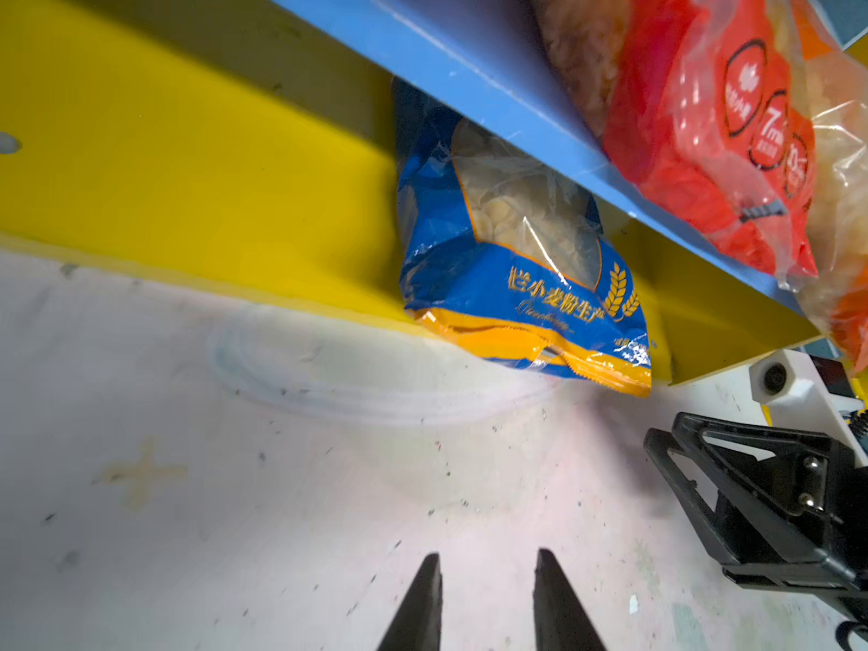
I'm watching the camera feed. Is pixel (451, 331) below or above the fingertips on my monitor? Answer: above
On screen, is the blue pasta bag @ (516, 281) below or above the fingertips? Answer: above
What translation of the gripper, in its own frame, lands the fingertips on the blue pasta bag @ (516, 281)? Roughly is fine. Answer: 2 centimetres right; 3 centimetres up; 13 centimetres forward
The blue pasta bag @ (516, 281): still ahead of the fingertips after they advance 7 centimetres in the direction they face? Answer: yes
